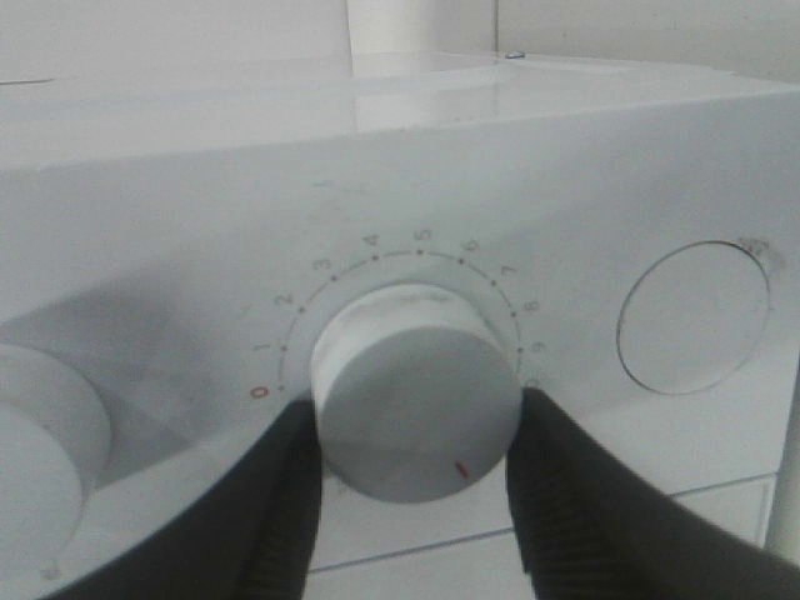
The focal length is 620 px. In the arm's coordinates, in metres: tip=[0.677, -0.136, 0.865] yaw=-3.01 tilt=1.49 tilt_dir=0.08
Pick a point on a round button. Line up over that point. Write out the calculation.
Round button: pixel (694, 319)
Going straight down, the gripper lands at: (402, 439)
Gap right in the image ~ -0.011 m (as if seen from straight overhead; perspective puts the point's pixel right of the landing spot)
Gap up in the image ~ 0.020 m
Image right, in the arm's axes = (cos(yaw), sin(yaw)) = (cos(-3.01), sin(-3.01)) = (-0.991, -0.131)
Image up, in the arm's axes = (-sin(yaw), cos(yaw)) = (0.131, -0.991)
Move = gap right * image right + gap up * image up = -0.011 * (-0.991, -0.131) + 0.020 * (0.131, -0.991) = (0.014, -0.018) m
Target = tip + move = (0.677, -0.136) + (0.014, -0.018) = (0.691, -0.154) m
Distance to move = sqrt(0.014**2 + (-0.018)**2) = 0.023 m
Lined up to begin with (within 0.02 m)? 0.023 >= 0.02, so no
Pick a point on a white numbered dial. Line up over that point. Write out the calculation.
White numbered dial: pixel (413, 381)
Going straight down, the gripper lands at: (402, 439)
Gap right in the image ~ 0.010 m
Gap up in the image ~ 0.018 m
Image right, in the arm's axes = (cos(yaw), sin(yaw)) = (cos(-3.01), sin(-3.01)) = (-0.991, -0.131)
Image up, in the arm's axes = (-sin(yaw), cos(yaw)) = (0.131, -0.991)
Move = gap right * image right + gap up * image up = 0.010 * (-0.991, -0.131) + 0.018 * (0.131, -0.991) = (-0.008, -0.019) m
Target = tip + move = (0.677, -0.136) + (-0.008, -0.019) = (0.669, -0.155) m
Distance to move = sqrt((-0.008)**2 + (-0.019)**2) = 0.021 m
Lined up to begin with (within 0.02 m)? 0.021 >= 0.02, so no
